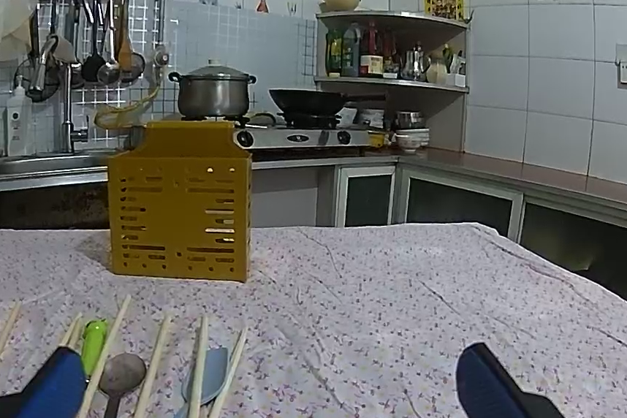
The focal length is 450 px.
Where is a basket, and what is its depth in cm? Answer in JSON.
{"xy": [179, 192], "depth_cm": 46.7}
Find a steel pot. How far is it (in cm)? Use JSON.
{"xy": [215, 90], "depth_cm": 144.9}
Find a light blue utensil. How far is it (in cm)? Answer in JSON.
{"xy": [215, 360], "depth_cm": 30.5}
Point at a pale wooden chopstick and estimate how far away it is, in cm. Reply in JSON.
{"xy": [163, 334], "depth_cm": 35.3}
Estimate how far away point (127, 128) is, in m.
1.661
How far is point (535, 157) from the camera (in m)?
1.755
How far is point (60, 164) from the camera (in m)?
1.362
